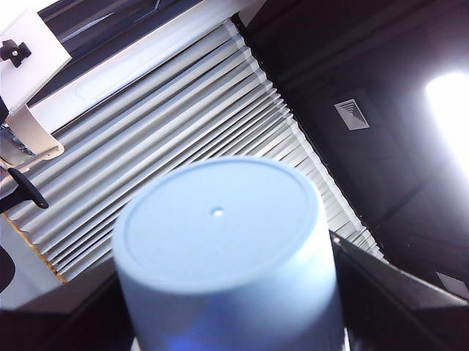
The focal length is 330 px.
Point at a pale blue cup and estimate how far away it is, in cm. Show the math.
Location: (220, 235)
Opposite edges: (113, 253), (333, 253)
Size in pixels = 333 - 113 = 220 px
Physical size ~ 6.2 cm
Depth = focal length * physical size / size in pixels = 330 * 6.2 / 220 = 9.3 cm
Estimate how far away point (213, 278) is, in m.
0.080
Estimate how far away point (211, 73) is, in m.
2.283
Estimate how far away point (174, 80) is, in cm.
217.1
